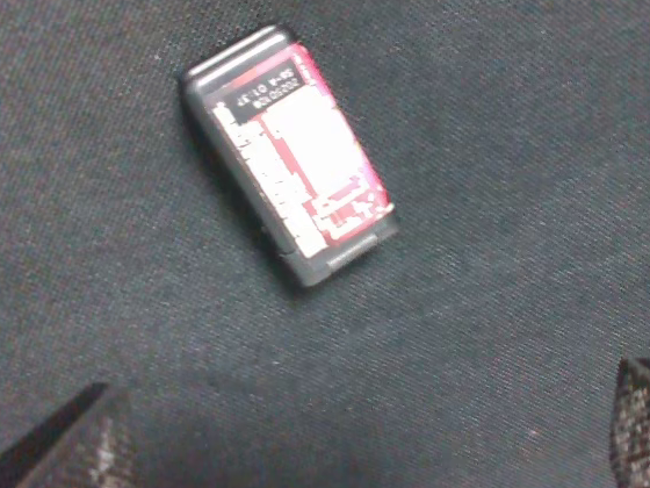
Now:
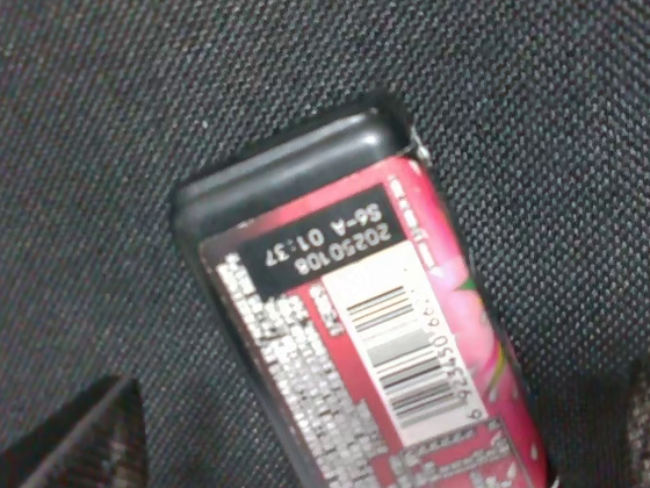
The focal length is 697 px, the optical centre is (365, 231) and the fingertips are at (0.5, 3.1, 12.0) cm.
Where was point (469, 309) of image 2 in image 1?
[339, 119]
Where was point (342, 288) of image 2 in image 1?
[278, 114]
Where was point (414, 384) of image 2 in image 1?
[320, 161]
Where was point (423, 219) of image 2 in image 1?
[312, 74]
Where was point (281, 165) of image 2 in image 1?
[239, 53]
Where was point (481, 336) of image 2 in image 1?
[347, 132]
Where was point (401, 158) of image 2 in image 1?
[297, 45]
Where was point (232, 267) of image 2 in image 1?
[221, 109]
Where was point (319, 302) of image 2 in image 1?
[267, 122]
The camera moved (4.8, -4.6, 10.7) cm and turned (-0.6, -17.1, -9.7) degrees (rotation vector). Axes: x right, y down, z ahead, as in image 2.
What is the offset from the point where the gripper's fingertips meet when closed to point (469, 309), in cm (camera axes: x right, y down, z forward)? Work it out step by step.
Same point in image 1: (339, 119)
Lens distortion: small
With the camera's turn undone = (339, 119) rotated by (0.6, 17.1, 9.7) degrees = (572, 122)
Parallax in y = 122 - 309 = -187 px
Pixels from centre = 122 - 231 = -109 px
Depth = (focal length * move down - pixels from centre * move ahead) / parallax = (697 * (-4.6) - (-109) * 10.7) / (-187) = (-3206.2 - (-1166.3)) / (-187) = -2039.9 / (-187) = 10.9 cm
Right of the camera = (x - centre x) * depth / focal length = (469 - 365) * 10.9 / 697 = 1.6 cm
Down from the camera = (y - centre y) * depth / focal length = (309 - 231) * 10.9 / 697 = 1.2 cm
From the fingertips = (right, down, depth) - fingertips = (1.6, 1.2, 10.9) - (0.5, 3.1, 12.0) = (1.1, -1.9, -1.1) cm
Between the fingers? no
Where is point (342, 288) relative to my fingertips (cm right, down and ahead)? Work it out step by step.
Same point in image 1: (278, 114)
Lens distortion: small
With the camera's turn undone = (278, 114) rotated by (0.6, 17.1, 9.7) degrees = (509, 110)
Parallax in y = 110 - 288 = -178 px
Pixels from centre = 110 - 231 = -121 px
Depth = (focal length * move down - pixels from centre * move ahead) / parallax = (697 * (-4.6) - (-121) * 10.7) / (-178) = (-3206.2 - (-1294.7)) / (-178) = -1911.5 / (-178) = 10.7 cm
Right of the camera = (x - centre x) * depth / focal length = (342 - 365) * 10.7 / 697 = -0.4 cm
Down from the camera = (y - centre y) * depth / focal length = (288 - 231) * 10.7 / 697 = 0.9 cm
From the fingertips = (right, down, depth) - fingertips = (-0.4, 0.9, 10.7) - (0.5, 3.1, 12.0) = (-0.9, -2.2, -1.3) cm
Between the fingers? no
